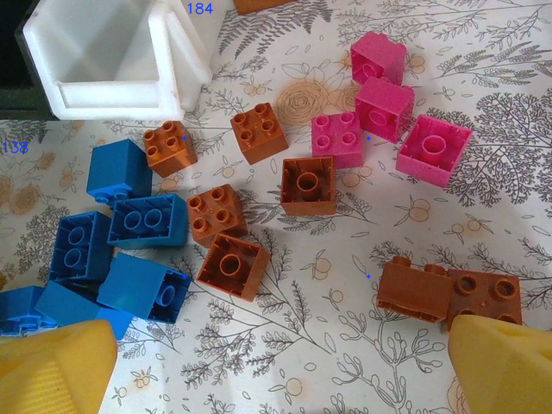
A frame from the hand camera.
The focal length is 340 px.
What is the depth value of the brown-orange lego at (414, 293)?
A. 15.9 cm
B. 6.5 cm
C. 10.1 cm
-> A
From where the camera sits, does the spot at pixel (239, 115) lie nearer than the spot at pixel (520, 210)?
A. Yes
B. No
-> B
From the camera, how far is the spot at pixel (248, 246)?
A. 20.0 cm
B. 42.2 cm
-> A
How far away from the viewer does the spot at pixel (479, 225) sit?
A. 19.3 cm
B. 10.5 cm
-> A
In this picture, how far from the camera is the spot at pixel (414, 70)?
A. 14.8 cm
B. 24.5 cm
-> B
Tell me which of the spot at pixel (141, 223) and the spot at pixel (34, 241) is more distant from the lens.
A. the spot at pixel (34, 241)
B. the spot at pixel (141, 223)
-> A
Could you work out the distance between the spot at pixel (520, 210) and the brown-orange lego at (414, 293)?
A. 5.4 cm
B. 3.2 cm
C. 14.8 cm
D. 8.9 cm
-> D
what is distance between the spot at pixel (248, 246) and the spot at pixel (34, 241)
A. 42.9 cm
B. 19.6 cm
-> B
